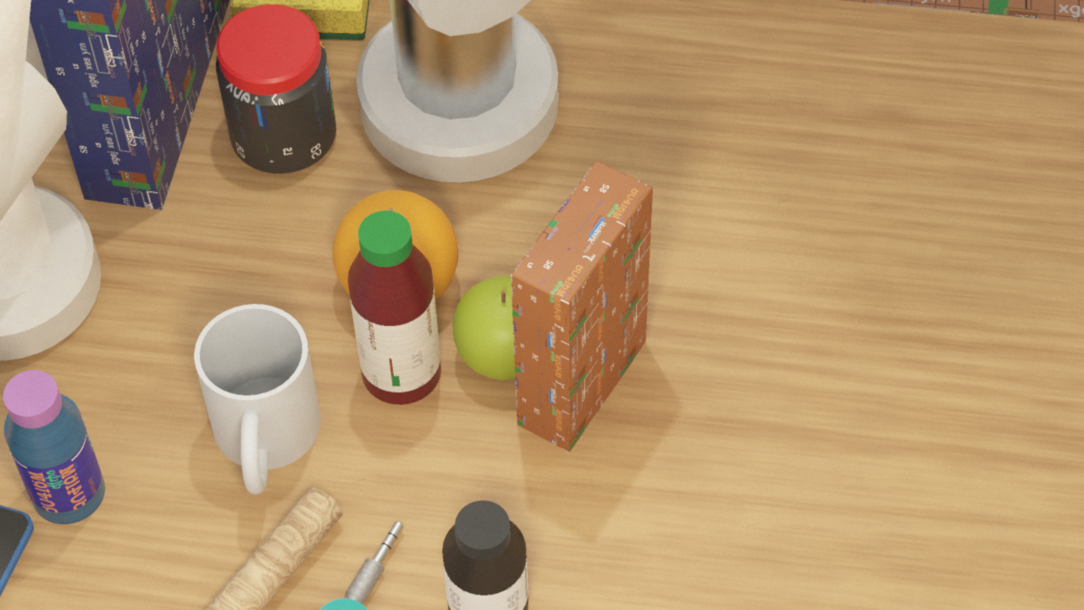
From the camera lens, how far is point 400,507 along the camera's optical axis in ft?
4.47

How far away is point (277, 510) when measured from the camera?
4.466 ft

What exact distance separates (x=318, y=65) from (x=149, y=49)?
0.10 metres

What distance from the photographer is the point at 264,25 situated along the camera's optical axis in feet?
4.72

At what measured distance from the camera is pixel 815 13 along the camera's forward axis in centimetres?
156.7

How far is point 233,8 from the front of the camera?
1.54 meters

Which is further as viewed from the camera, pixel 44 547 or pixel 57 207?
pixel 57 207

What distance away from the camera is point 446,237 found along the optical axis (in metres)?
1.40

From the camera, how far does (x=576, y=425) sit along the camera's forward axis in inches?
53.78

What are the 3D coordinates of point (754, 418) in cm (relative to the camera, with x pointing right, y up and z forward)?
(12.8, -6.9, 139.2)

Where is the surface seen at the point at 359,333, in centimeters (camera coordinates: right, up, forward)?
(-10.7, -1.7, 135.2)

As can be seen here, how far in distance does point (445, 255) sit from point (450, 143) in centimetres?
10.0

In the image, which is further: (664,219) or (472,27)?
(664,219)

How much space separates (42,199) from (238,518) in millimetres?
250

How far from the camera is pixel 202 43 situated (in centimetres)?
152.5

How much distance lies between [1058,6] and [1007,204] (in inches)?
39.75
